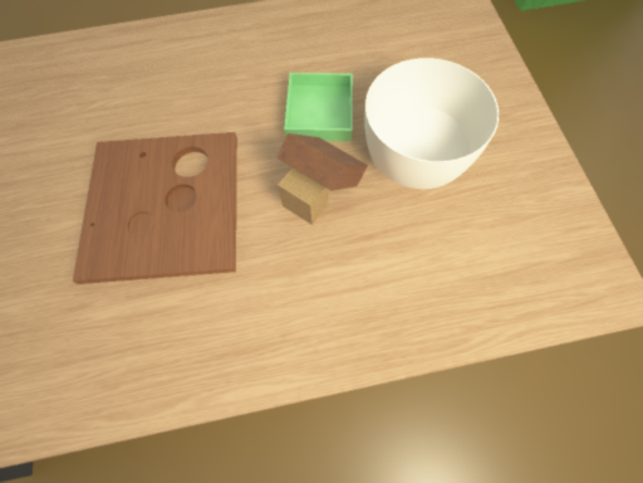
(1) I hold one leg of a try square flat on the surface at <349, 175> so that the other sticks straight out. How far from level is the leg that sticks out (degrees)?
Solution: 0
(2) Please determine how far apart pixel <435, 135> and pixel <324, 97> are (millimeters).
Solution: 168
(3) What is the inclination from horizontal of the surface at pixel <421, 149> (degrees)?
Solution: 0
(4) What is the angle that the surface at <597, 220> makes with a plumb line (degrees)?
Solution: 90
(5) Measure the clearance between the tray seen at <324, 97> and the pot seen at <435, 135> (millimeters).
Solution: 18
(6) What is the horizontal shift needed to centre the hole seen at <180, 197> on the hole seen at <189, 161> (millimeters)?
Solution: 55
